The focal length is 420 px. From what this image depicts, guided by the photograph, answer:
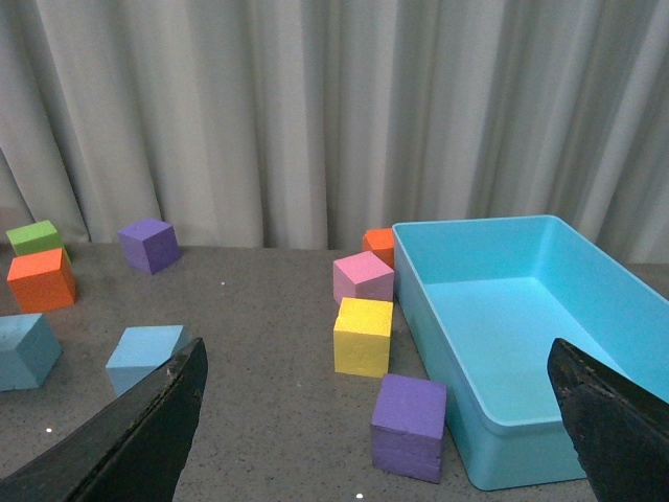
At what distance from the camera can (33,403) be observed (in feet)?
1.437

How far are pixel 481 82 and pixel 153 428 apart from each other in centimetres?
61.6

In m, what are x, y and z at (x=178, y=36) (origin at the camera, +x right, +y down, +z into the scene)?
(-0.211, -0.297, 0.557)

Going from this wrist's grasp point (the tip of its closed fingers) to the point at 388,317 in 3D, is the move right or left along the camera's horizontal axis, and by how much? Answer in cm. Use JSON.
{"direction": "right", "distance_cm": 4.9}

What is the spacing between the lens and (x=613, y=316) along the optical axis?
476mm

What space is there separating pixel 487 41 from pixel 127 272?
2.057ft

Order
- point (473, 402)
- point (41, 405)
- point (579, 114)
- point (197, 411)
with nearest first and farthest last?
point (197, 411)
point (473, 402)
point (41, 405)
point (579, 114)

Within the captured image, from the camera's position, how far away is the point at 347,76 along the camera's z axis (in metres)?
0.624

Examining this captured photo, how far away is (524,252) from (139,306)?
559 millimetres

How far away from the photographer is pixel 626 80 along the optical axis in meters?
0.570

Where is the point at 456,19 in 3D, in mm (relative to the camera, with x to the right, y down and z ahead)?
(168, -328, 572)

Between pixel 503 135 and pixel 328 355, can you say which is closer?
pixel 328 355

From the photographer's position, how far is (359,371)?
459mm

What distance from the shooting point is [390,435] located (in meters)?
0.341

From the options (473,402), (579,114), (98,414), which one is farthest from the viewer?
(579,114)

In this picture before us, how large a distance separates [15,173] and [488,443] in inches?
29.92

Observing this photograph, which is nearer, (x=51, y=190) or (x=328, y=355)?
(x=328, y=355)

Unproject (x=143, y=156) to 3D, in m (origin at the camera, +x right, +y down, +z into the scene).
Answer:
(-0.304, -0.159, 0.657)

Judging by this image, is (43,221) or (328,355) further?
(43,221)

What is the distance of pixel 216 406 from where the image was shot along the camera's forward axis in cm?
43.1

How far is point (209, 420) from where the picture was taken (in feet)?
1.361

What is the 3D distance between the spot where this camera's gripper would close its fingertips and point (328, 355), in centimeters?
40.5

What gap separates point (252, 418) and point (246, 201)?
1.244 feet

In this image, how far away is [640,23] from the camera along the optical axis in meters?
0.542

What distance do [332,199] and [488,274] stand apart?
28.3 cm

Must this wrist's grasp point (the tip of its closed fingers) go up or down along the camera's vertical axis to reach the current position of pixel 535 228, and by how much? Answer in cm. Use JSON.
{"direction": "up", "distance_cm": 6.2}

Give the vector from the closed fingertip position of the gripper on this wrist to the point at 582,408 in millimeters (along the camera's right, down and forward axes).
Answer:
(44, 10, -13)
